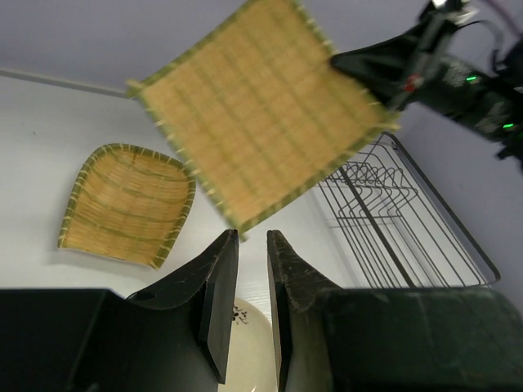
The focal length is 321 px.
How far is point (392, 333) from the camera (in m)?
0.031
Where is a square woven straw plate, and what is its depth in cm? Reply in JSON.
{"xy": [262, 122], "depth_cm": 32.8}
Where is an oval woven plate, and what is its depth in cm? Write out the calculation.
Location: (122, 204)
Endpoints: (72, 190), (185, 218)
Size in pixels = sqrt((185 - 72)^2 + (218 - 190)^2) = 116 px
Actual size ≈ 15.5 cm
Depth = focal length * actual size / size in pixels = 321 * 15.5 / 116 = 42.9 cm
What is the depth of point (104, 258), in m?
0.417
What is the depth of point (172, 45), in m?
0.619
